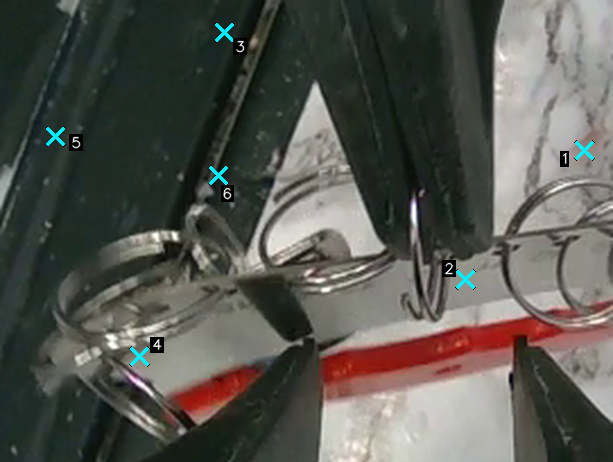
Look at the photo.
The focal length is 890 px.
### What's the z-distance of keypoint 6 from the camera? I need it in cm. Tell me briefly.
Looks like 30.8 cm.

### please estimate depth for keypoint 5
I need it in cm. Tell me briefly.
Somewhere near 32.7 cm.

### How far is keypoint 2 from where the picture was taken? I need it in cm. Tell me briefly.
Looks like 12.9 cm.

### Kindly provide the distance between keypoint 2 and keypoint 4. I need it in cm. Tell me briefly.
Approximately 5.2 cm.

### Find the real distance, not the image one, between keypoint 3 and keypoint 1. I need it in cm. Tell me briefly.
I get 12.8 cm.

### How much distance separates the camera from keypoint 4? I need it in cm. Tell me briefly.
Depth: 14.3 cm.

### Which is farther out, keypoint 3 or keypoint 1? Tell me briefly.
I think keypoint 3.

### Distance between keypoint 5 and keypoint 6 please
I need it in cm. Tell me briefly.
approx 6.2 cm

